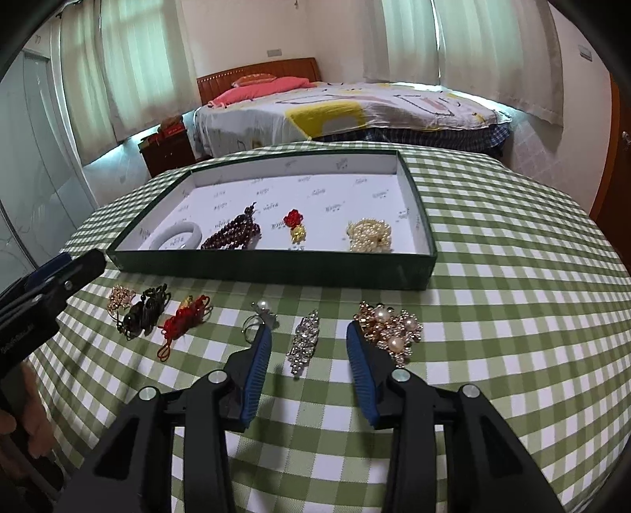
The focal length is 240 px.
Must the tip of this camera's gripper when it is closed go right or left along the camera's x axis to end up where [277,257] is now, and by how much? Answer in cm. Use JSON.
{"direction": "left", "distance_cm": 2.1}

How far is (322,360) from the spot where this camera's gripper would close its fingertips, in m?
0.021

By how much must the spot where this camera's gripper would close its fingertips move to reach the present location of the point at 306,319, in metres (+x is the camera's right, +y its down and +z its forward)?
(-0.002, -0.006, 0.023)

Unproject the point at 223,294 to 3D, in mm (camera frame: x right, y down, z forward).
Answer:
(-68, 19, 188)

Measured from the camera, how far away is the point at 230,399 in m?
0.069

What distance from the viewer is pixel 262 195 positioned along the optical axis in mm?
298

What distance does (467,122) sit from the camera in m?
0.739

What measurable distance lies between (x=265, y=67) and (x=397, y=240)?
108.58 inches

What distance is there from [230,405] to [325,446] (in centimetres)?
6.8

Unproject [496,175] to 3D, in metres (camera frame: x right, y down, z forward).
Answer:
(0.319, -0.161, 0.290)

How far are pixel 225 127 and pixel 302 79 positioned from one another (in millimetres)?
1433

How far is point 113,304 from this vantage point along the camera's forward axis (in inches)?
7.56

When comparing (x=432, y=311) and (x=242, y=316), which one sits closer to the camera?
(x=432, y=311)

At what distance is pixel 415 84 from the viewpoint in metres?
1.266

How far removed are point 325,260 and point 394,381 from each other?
0.316 ft

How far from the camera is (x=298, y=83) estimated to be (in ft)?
5.636

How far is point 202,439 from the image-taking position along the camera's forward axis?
0.160ft

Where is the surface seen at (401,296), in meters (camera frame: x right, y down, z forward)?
(0.067, 0.018, 0.163)

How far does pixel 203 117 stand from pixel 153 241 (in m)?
1.805

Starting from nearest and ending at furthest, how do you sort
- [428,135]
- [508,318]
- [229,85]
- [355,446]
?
[355,446], [508,318], [428,135], [229,85]

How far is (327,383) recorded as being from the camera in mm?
128

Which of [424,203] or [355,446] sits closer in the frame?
[355,446]

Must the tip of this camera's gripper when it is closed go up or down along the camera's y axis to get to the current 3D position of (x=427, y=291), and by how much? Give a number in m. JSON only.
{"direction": "up", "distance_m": 0.021}

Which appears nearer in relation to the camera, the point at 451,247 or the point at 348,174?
the point at 451,247

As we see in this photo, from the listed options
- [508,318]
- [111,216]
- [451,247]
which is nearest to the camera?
[508,318]

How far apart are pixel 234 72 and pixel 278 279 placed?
2672 millimetres

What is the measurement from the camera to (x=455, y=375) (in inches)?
4.53
